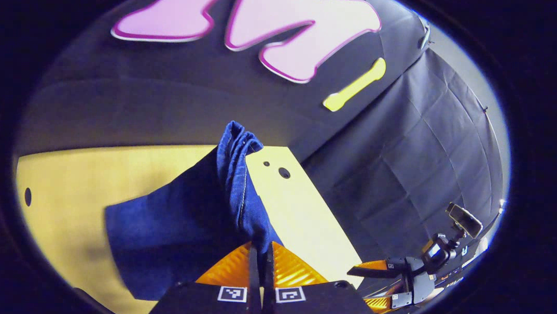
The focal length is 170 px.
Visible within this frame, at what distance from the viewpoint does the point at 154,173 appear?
282 mm

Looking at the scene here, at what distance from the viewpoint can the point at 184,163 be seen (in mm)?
350

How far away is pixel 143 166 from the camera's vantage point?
0.273 metres

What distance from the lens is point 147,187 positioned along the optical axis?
9.95 inches

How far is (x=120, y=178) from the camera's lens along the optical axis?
0.217 meters
